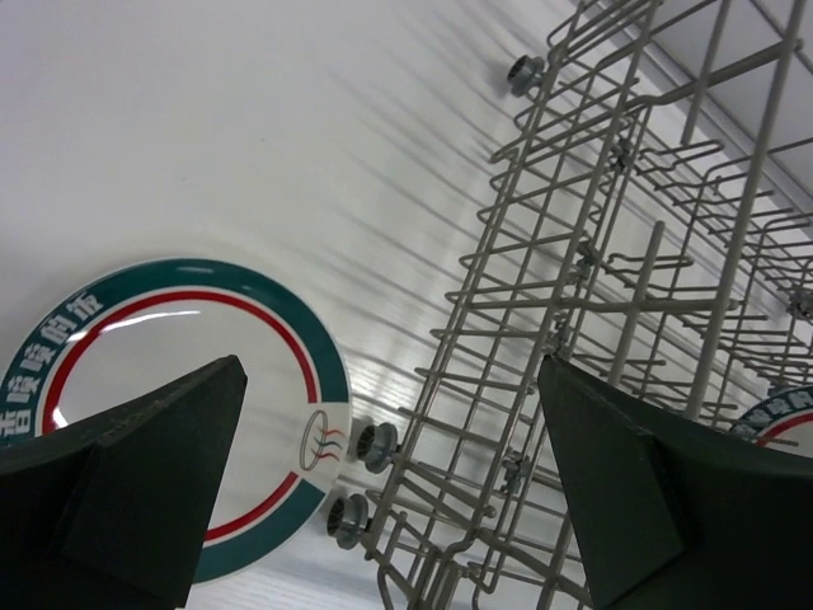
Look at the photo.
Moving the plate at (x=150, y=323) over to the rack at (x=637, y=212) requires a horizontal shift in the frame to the right.
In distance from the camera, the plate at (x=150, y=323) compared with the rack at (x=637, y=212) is closer.
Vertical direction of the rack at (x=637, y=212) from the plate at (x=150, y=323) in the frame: up
